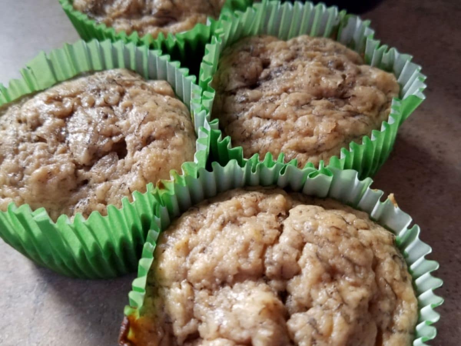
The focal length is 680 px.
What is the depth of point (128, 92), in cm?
23.2
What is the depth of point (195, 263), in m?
0.194
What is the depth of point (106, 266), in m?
0.222
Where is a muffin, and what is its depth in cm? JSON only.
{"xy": [298, 97], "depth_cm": 23.4}
